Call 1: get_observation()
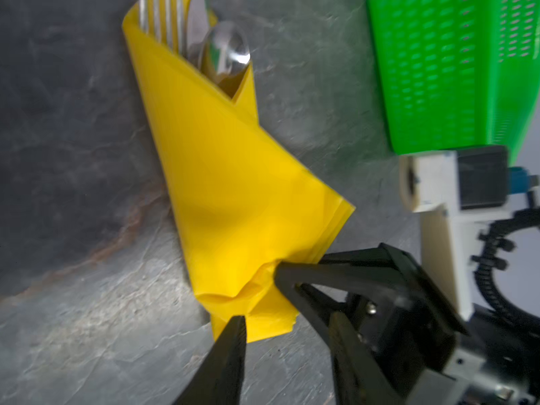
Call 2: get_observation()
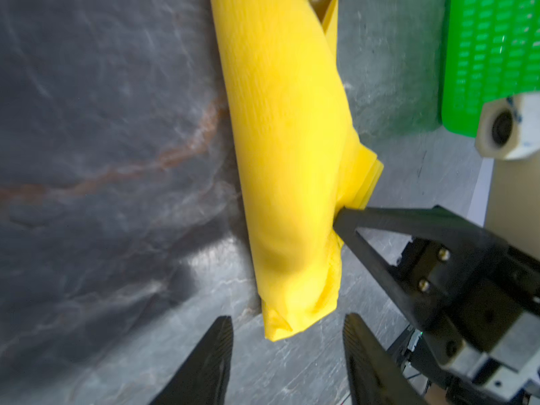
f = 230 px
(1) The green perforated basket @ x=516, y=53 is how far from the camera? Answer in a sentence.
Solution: The green perforated basket @ x=516, y=53 sits about 16.2 centimeters away.
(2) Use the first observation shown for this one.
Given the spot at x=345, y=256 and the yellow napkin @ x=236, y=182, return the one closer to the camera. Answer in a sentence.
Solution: The yellow napkin @ x=236, y=182 is closest.
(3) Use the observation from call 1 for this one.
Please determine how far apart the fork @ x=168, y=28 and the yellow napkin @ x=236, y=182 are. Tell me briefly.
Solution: Roughly 8.0 centimeters.
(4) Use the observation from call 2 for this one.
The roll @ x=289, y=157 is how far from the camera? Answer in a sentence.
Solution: The depth is 9.3 centimeters.
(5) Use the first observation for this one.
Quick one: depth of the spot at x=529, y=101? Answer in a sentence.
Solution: The camera is 27.2 centimeters from the spot at x=529, y=101.
